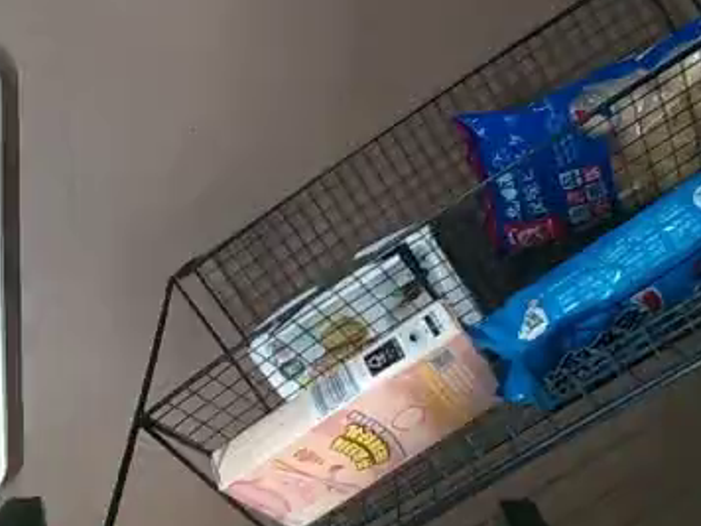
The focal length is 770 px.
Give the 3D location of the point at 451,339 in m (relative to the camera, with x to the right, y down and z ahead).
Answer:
(0.051, 0.039, 0.392)

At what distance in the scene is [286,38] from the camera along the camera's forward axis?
56.1cm

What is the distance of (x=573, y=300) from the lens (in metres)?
0.38

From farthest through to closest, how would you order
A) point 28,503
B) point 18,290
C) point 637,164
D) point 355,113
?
1. point 18,290
2. point 355,113
3. point 637,164
4. point 28,503

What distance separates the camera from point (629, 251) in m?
0.38

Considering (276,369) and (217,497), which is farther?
(217,497)

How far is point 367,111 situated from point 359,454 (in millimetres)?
262

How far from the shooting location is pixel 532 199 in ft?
1.72

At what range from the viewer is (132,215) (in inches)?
23.37

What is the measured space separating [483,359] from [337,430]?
0.280 ft

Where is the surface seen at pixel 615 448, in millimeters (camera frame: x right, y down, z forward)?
(206, 144, 607)

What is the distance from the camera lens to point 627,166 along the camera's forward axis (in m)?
0.52

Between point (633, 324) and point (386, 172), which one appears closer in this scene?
point (633, 324)

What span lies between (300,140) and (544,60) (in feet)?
0.62

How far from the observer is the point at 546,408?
1.402ft

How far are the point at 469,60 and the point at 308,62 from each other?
119 millimetres

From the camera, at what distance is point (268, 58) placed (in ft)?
1.85

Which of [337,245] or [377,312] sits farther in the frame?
[337,245]

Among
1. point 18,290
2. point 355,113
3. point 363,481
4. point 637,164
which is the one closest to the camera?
point 363,481

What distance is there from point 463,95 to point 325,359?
0.713 feet

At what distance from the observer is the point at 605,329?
1.285 feet

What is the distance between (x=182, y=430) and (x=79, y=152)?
0.24 metres

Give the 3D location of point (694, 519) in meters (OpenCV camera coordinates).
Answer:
(0.270, 0.201, 0.615)
